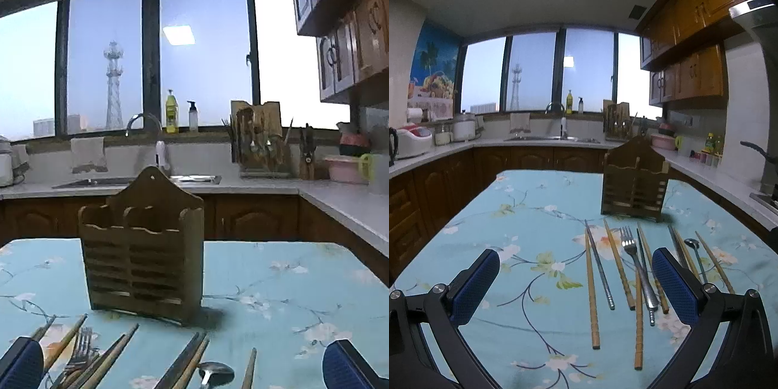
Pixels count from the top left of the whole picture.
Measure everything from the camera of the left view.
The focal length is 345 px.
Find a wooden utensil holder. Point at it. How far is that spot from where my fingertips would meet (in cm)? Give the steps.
Where the fingertips would meet: at (183, 337), depth ~ 12.9 cm
Wooden utensil holder: at (143, 258), depth ~ 40.6 cm
Ahead = object depth - fingertip depth = 40.6 - 12.9 = 27.7 cm
Right of the fingertips ~ -4.6 cm
Down from the fingertips ~ -1.7 cm
Straight-line distance = sqrt(ahead**2 + right**2 + down**2) = sqrt(27.7**2 + (-4.6)**2 + (-1.7)**2) = 28.1 cm
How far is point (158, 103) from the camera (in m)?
2.066
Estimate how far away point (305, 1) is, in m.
1.425
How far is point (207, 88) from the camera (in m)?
2.013
